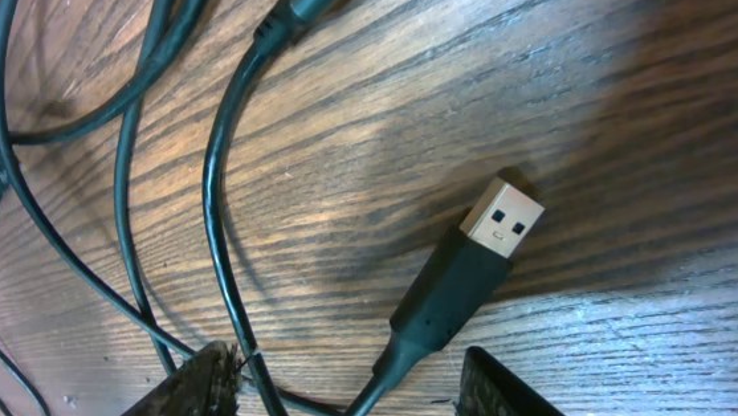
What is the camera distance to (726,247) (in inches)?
3.10

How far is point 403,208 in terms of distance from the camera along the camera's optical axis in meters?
0.104

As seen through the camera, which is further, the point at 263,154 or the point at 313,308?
the point at 313,308

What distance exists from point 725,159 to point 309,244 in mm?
94

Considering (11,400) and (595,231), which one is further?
(11,400)

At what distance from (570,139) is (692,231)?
27 millimetres

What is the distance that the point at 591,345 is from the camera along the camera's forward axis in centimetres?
10.0

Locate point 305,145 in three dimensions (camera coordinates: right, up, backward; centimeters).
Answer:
(-1.6, 1.6, -10.8)

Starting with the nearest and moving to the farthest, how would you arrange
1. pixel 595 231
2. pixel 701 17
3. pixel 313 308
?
1. pixel 701 17
2. pixel 595 231
3. pixel 313 308

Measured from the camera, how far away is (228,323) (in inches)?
6.43

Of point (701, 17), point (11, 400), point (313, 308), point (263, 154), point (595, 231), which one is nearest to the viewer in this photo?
point (701, 17)

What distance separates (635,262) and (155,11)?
0.408 ft

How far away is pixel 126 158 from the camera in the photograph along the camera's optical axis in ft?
0.461

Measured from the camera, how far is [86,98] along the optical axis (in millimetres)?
137

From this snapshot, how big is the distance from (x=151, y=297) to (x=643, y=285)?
17.7 centimetres

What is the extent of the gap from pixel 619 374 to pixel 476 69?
77 millimetres

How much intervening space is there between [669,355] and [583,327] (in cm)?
1.7

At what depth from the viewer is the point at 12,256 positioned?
0.752 ft

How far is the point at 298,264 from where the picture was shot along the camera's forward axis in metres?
0.130

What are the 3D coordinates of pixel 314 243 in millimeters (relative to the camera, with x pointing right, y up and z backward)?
(-16, -10, -123)

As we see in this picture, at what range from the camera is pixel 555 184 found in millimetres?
86

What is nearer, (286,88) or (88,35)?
(286,88)

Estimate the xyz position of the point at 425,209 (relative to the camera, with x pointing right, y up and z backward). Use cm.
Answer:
(1.3, 0.0, -10.2)
